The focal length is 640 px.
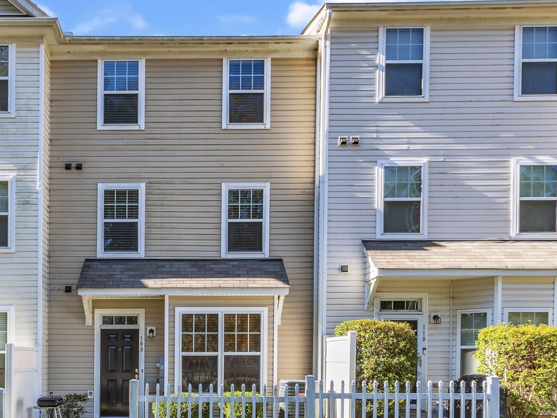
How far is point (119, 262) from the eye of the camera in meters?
14.1

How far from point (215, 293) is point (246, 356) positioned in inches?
61.2

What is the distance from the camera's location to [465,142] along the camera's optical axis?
14.8 m

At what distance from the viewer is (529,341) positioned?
12448 mm

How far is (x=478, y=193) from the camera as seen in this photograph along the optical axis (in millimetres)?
14760

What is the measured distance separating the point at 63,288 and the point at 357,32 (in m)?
8.54

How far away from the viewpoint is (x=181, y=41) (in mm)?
14516

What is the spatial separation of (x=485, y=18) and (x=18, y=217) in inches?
427

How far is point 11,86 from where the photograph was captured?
1336cm

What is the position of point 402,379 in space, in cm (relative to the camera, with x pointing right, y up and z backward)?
(225, -320, -1235)

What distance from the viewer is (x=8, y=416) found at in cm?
1034

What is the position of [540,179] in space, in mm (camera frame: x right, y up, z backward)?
(5480, 587, -14979)

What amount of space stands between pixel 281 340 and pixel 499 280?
15.1ft

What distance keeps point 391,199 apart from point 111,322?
6.75 m

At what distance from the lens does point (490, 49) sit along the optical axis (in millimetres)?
15007

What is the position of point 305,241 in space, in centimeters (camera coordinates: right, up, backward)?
(55, -75, -1488)

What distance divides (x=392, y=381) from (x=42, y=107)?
29.8 ft

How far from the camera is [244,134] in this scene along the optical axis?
14.9 meters
